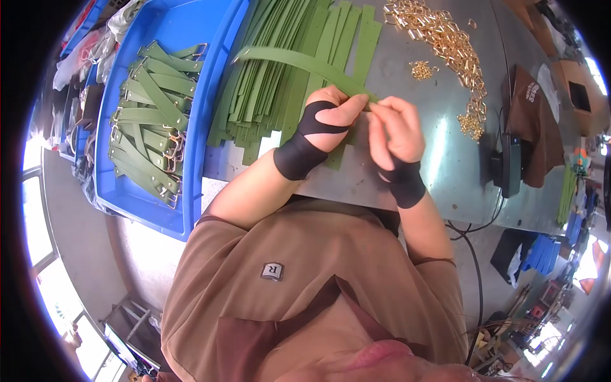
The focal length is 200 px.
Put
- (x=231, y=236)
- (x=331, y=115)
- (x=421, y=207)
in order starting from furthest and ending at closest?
1. (x=421, y=207)
2. (x=231, y=236)
3. (x=331, y=115)

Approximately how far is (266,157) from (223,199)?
99mm

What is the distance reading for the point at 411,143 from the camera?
0.750ft

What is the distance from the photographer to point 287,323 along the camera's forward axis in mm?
150

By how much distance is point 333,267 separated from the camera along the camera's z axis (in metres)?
0.234

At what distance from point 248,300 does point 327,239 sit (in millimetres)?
157

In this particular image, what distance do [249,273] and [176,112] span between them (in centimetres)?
27.7

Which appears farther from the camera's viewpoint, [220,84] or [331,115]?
[220,84]

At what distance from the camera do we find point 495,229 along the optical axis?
1290mm

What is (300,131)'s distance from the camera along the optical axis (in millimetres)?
245

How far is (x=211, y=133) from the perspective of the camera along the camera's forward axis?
291 millimetres

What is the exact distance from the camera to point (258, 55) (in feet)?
0.746

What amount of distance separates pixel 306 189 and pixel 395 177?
15.3 cm

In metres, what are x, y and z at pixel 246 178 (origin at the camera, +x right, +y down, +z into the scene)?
(-0.114, -0.016, 0.275)

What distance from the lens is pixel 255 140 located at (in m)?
0.313

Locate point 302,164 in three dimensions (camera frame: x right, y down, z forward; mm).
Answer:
(-27, -34, 264)

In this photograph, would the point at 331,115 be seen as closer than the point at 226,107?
Yes

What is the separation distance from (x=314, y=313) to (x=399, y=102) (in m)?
0.276

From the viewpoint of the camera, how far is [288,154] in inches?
9.96

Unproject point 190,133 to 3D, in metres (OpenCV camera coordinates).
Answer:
(-0.198, -0.083, 0.233)

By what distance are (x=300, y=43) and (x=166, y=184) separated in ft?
1.179

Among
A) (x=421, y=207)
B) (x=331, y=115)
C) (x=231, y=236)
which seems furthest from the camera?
(x=421, y=207)

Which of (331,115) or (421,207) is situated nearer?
(331,115)
